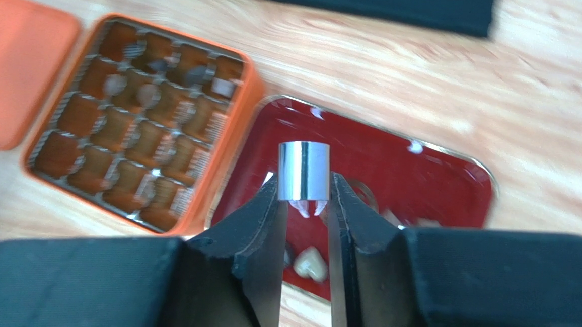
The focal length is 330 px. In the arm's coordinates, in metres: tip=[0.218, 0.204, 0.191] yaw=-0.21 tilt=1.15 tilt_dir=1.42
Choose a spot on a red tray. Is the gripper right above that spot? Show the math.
Red tray: at (431, 184)
Spot straight below the gripper: (304, 181)
Error right in the image ~ 0.100 m
Error up in the image ~ 0.022 m
Image right, in the arm's axes = (cos(yaw), sin(yaw)) = (cos(-0.21), sin(-0.21)) = (0.978, -0.208)
Image up, in the arm's axes = (-sin(yaw), cos(yaw)) = (0.208, 0.978)
Move = error right * image right + error up * image up = 0.100 * (0.978, -0.208) + 0.022 * (0.208, 0.978) = (0.102, 0.001) m
Goal = tip + move = (0.218, 0.204) + (0.102, 0.001) = (0.320, 0.205) m
Length of the move = sqrt(0.102**2 + 0.001**2) = 0.102 m
Lined up (within 0.02 m)? 0.102 >= 0.02, so no
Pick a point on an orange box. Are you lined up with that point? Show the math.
Orange box: at (134, 145)
Spot straight below the gripper: (304, 181)
Error right in the image ~ -0.185 m
Error up in the image ~ 0.060 m
Image right, in the arm's axes = (cos(yaw), sin(yaw)) = (cos(-0.21), sin(-0.21)) = (0.978, -0.208)
Image up, in the arm's axes = (-sin(yaw), cos(yaw)) = (0.208, 0.978)
Move = error right * image right + error up * image up = -0.185 * (0.978, -0.208) + 0.060 * (0.208, 0.978) = (-0.168, 0.097) m
Goal = tip + move = (0.218, 0.204) + (-0.168, 0.097) = (0.050, 0.301) m
Length of the move = sqrt((-0.168)**2 + 0.097**2) = 0.194 m
Lined up (within 0.02 m)? 0.194 >= 0.02, so no
